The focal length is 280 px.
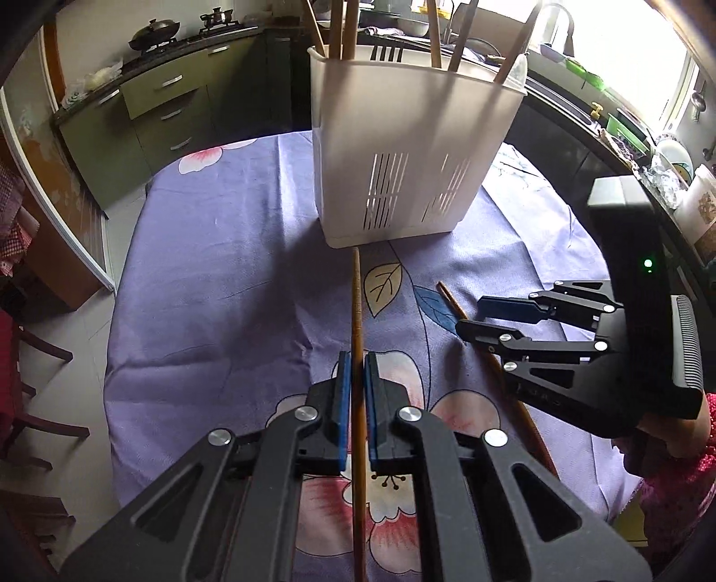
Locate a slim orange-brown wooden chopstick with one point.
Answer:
[357,305]

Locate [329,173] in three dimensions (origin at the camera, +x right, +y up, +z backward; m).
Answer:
(-0.017, 0.076, -0.163)

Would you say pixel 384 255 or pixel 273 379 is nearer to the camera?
pixel 273 379

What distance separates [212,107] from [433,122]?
168.0 centimetres

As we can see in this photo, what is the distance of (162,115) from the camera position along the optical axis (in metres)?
0.983

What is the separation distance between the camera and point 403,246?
0.244 meters

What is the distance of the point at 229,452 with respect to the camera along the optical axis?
0.200ft

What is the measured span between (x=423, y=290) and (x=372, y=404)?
0.149 metres

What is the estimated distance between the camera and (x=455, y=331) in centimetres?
20.6

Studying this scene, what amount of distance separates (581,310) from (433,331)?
4.53 inches

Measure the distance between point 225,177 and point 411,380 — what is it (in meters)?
0.294

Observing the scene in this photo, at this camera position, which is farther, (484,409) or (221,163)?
(221,163)

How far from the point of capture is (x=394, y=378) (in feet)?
0.606

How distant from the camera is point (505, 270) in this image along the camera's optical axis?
9.58 inches

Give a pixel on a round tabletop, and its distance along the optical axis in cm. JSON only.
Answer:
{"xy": [215, 251], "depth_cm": 22.5}

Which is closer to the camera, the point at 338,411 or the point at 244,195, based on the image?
the point at 338,411

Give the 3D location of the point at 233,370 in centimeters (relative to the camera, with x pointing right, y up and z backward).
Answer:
(-8.6, -5.4, -17.6)

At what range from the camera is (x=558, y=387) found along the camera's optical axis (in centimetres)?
10.1

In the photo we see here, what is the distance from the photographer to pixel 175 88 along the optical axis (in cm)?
86.9
